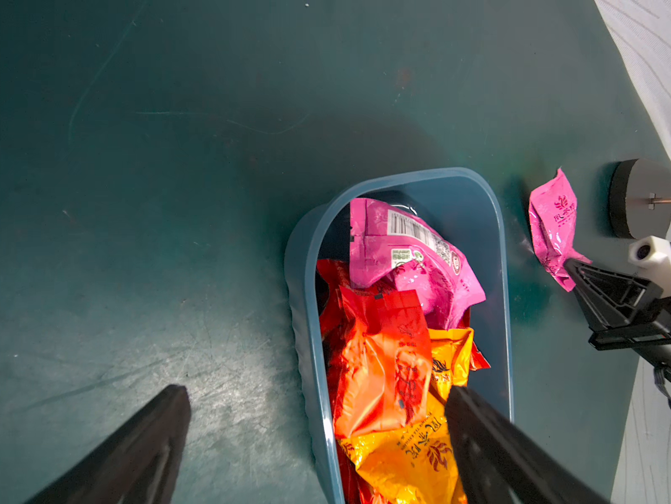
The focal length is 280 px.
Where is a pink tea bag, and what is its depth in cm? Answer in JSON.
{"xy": [553, 202], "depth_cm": 31.6}
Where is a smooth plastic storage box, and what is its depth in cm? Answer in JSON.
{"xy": [453, 198], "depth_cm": 21.1}
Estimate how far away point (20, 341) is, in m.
0.139
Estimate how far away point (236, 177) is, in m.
0.182
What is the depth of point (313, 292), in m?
0.137
